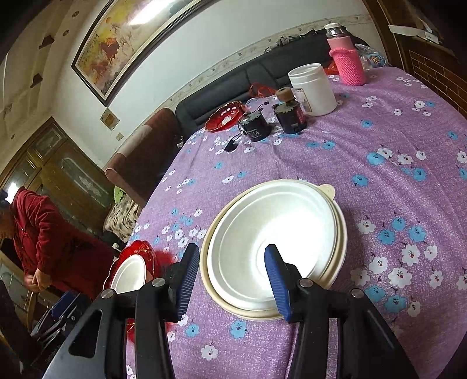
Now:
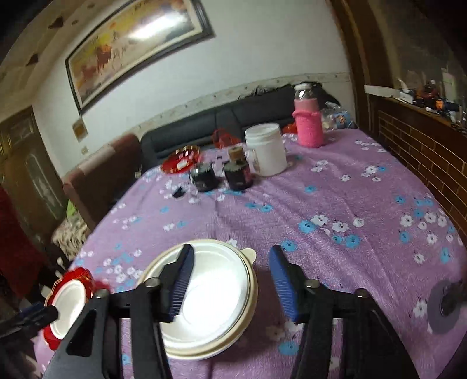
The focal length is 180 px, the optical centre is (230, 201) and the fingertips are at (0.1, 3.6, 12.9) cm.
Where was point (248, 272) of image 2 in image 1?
[331, 205]
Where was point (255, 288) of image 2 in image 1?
[343, 222]
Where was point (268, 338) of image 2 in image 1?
[354, 282]
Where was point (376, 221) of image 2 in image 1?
[436, 154]
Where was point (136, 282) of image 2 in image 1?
[201, 242]
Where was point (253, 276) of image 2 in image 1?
[338, 209]
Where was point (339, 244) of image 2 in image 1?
[409, 176]
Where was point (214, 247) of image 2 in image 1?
[286, 187]
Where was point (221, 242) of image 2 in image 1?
[293, 180]
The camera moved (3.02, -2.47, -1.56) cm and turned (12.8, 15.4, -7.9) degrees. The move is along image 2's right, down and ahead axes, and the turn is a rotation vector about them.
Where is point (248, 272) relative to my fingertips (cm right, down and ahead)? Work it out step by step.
Match in image 1: (331, 205)
Lens distortion: too large to triangulate
Estimated depth ≈ 16.6 cm
Right of the camera ≈ 1.7 cm
Down from the camera ≈ 6.9 cm
From the fingertips = (right, down, depth) - fingertips = (1.7, 6.9, 16.6) - (0.1, 3.6, 12.9) = (1.6, 3.3, 3.7) cm
Between the fingers? no
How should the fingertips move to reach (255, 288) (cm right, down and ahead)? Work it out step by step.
Match in image 1: (343, 222)
Lens distortion: too large to triangulate
Estimated depth ≈ 15.3 cm
Right of the camera ≈ 2.3 cm
Down from the camera ≈ 8.2 cm
From the fingertips = (right, down, depth) - fingertips = (2.3, 8.2, 15.3) - (0.1, 3.6, 12.9) = (2.2, 4.6, 2.4) cm
Between the fingers? no
